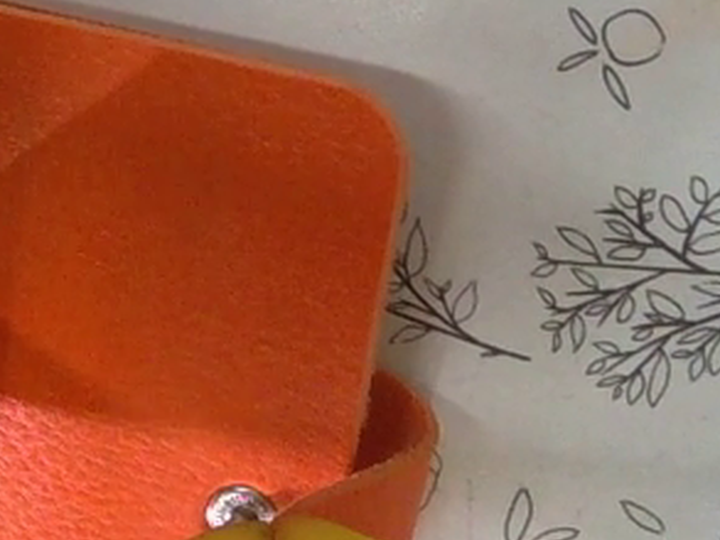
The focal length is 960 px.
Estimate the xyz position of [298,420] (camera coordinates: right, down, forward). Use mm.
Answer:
(-7, 17, 107)

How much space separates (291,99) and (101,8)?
28 mm

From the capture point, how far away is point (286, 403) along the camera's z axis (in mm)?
106

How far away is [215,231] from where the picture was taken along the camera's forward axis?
10.2 cm

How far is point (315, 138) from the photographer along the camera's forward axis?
98mm

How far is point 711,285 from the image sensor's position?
4.06 inches

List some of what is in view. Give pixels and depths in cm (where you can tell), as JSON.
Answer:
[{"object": "metal snap", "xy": [242, 504]}, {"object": "orange card holder", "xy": [133, 234], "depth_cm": 10.3}]

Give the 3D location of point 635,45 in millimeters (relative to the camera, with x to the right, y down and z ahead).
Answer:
(27, -23, 98)

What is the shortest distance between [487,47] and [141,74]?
0.036 m

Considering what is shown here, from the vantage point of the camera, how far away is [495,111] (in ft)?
0.335

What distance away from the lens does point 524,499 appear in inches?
4.49

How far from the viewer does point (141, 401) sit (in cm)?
10.9

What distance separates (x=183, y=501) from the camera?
112 mm

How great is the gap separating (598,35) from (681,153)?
0.015m

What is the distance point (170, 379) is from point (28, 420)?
20 mm
